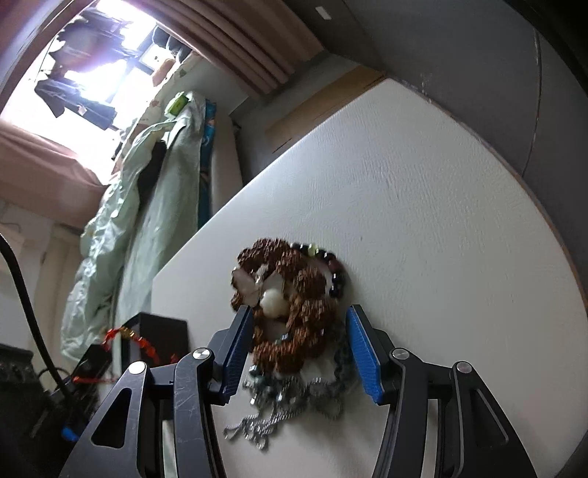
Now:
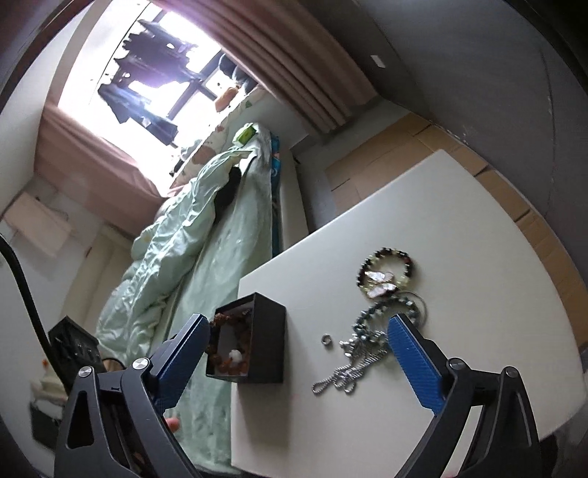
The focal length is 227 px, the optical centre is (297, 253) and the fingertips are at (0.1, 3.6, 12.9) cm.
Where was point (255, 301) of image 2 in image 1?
[142, 321]
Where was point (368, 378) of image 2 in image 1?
[281, 437]
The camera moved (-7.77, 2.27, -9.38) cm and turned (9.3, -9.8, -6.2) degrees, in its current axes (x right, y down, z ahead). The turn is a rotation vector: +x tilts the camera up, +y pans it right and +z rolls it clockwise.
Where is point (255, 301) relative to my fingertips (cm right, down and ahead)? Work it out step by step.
Match in image 1: (142, 321)
Lens distortion: too large to triangulate
Estimated depth ~ 28.3 cm
Right of the camera ~ -5.3 cm
Down from the camera ~ 6.2 cm
Offset = (right, down, depth) - fingertips = (-5.3, 6.2, 28.3) - (0.1, 3.6, 12.9) = (-5.4, 2.6, 15.4) cm
Would closing now pinch that exact spot? no
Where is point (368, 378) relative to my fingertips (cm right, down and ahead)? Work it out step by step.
Match in image 1: (281, 437)
Lens distortion: too large to triangulate
Estimated depth ~ 19.3 cm
Right of the camera ~ 7.0 cm
Down from the camera ~ 12.4 cm
Offset = (right, down, depth) - fingertips = (7.0, 12.4, 19.3) - (0.1, 3.6, 12.9) = (6.9, 8.8, 6.4) cm
Would closing now pinch that exact spot? no
